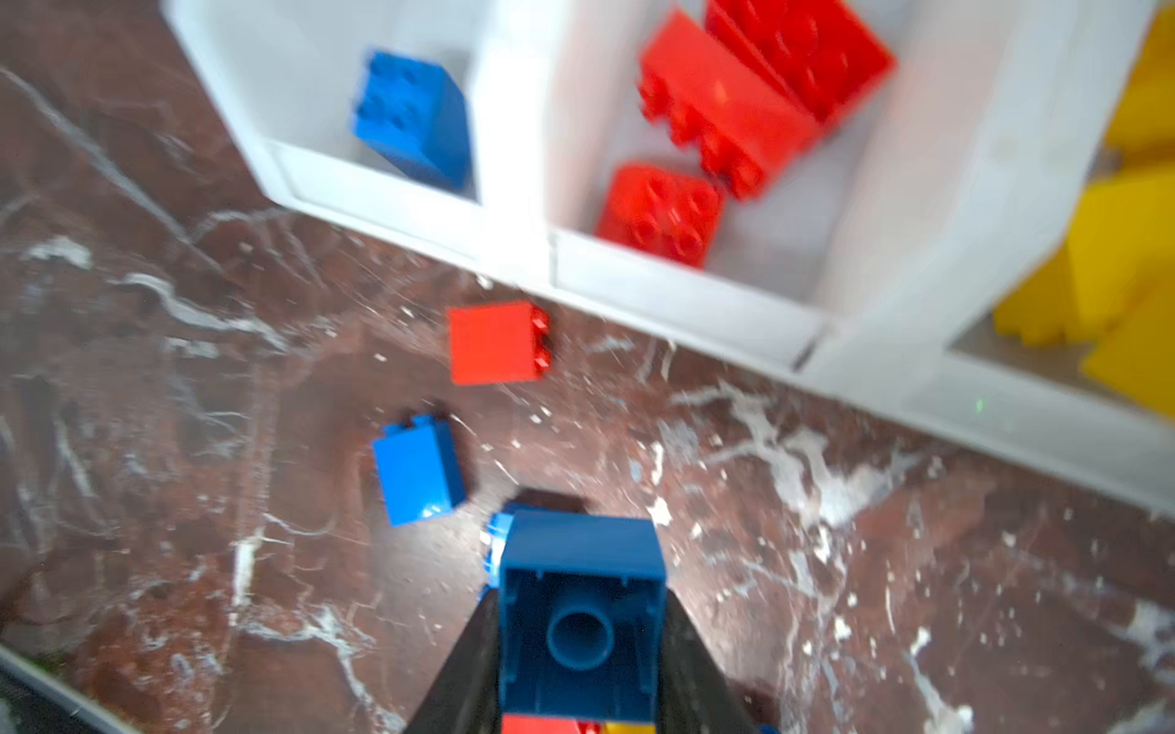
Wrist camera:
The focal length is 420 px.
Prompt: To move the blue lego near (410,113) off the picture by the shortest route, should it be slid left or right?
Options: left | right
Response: left

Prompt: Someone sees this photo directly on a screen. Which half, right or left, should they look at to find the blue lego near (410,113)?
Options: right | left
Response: left

